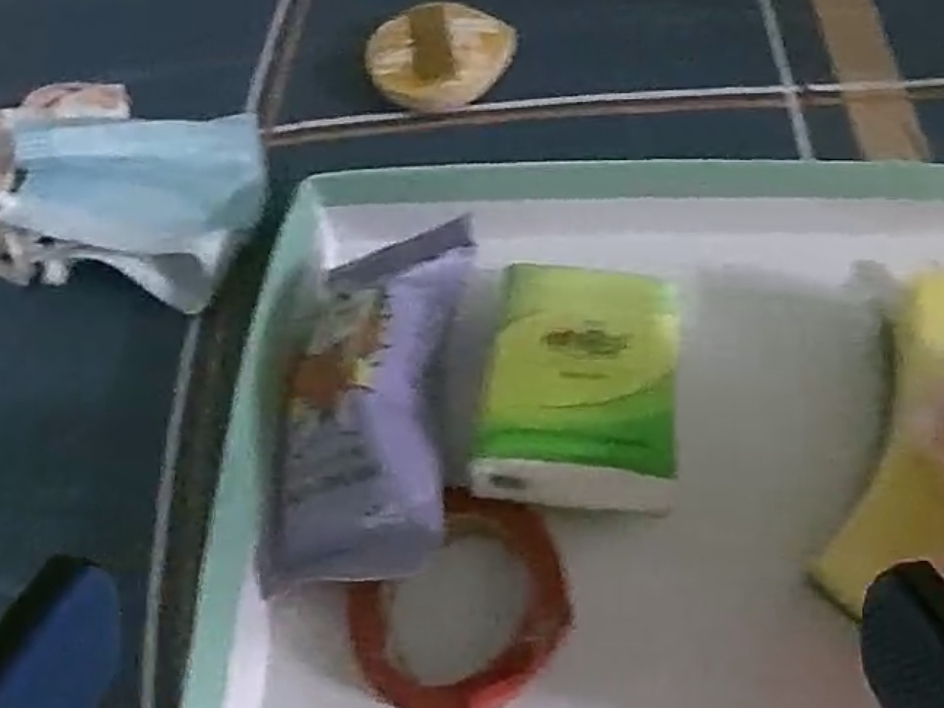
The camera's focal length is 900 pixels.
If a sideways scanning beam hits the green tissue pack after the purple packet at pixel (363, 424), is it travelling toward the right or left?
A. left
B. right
B. right
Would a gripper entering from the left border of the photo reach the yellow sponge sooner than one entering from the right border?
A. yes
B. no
B. no
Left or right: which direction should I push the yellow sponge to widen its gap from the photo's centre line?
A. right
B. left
A. right
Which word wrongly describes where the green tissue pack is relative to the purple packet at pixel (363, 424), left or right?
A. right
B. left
B. left
